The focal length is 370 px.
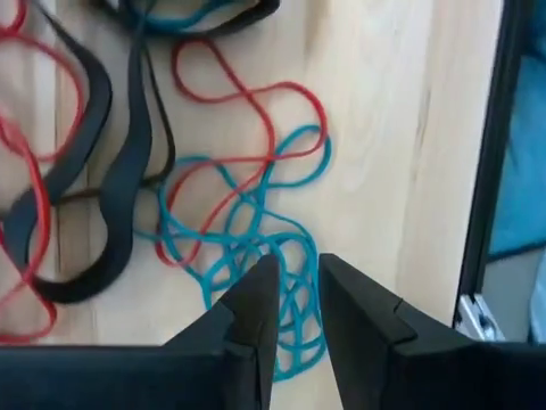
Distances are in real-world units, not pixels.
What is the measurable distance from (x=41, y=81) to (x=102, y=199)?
0.163 feet

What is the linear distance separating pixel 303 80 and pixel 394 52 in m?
0.06

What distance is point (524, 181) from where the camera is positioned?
24.8cm

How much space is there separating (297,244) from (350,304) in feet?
0.38

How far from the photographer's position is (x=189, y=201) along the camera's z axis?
16.6 centimetres

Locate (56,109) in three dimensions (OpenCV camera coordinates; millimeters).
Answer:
(-83, -36, 139)

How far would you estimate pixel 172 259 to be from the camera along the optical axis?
16.7 cm

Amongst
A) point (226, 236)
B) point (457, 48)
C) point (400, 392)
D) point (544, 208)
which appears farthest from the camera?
point (544, 208)

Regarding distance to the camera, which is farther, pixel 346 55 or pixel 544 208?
pixel 544 208

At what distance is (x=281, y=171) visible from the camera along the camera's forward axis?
0.591ft

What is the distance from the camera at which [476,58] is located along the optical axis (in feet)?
0.70

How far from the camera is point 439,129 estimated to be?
213 millimetres

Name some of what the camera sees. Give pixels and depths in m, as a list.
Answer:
- black frame rail [488,161]: 0.231 m

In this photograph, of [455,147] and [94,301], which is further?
[455,147]

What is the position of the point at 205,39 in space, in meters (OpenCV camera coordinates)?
(-0.028, -0.069, 0.154)

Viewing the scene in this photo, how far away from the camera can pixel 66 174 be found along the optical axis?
0.431ft

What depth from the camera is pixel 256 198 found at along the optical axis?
0.581 ft

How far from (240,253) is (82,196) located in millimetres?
74
